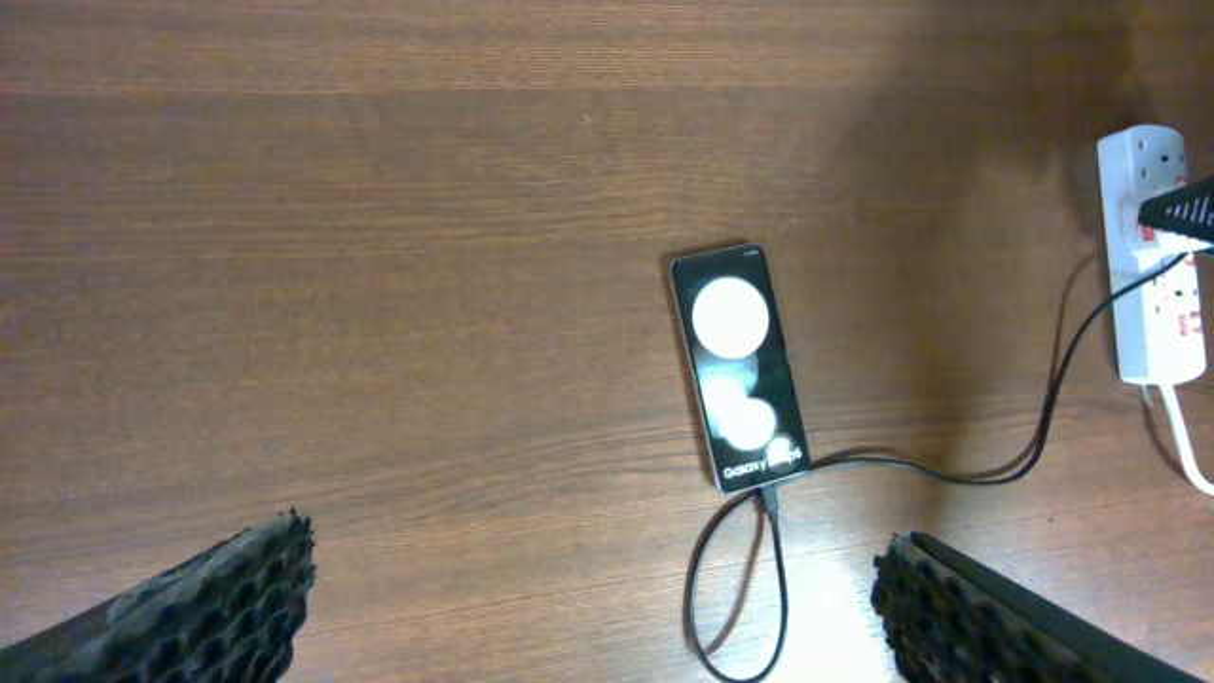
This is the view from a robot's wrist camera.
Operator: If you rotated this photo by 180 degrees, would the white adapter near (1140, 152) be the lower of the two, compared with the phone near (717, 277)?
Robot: yes
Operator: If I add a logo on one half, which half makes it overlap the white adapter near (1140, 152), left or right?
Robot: right
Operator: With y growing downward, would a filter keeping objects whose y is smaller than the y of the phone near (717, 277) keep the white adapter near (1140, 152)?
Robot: yes
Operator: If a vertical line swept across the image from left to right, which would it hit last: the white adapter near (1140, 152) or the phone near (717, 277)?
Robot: the white adapter
